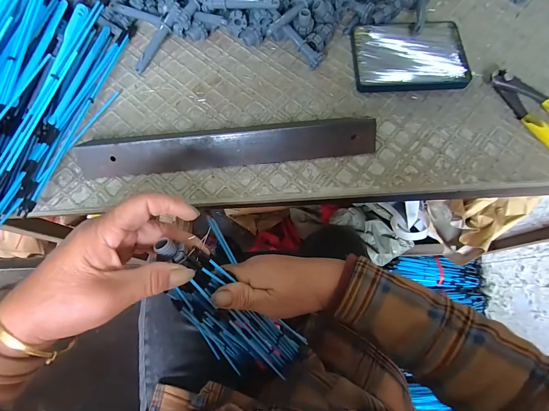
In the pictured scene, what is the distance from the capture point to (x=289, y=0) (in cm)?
34.4

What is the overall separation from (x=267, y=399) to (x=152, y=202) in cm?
26.4

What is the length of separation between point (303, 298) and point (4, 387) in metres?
0.212

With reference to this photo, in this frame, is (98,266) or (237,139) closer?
(98,266)

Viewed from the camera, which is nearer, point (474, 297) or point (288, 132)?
point (288, 132)

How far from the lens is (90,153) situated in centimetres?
29.9

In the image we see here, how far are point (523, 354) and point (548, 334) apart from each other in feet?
2.536

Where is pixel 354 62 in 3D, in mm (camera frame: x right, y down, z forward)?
(98, -175, 344)

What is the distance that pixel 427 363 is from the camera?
22.6 cm

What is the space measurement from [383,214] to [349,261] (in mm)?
637

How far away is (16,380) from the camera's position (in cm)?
18.3

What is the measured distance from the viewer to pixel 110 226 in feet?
0.621

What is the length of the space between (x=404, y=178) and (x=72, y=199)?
359 millimetres

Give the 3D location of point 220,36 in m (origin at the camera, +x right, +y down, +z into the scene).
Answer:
(-0.070, -0.221, 0.366)

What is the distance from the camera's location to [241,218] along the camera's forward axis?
1.065 m

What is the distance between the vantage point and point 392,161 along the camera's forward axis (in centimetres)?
30.6

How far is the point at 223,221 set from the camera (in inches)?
42.44

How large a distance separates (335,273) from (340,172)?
11.1 centimetres

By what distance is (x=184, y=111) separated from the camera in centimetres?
33.4

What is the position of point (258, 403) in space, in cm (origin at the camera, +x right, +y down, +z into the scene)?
(-1.8, 22.2, 31.4)

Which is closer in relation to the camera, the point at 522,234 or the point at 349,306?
the point at 349,306

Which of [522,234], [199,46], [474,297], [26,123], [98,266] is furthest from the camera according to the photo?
[474,297]

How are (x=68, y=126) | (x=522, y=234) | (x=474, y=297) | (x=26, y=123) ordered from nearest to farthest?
(x=26, y=123), (x=68, y=126), (x=522, y=234), (x=474, y=297)
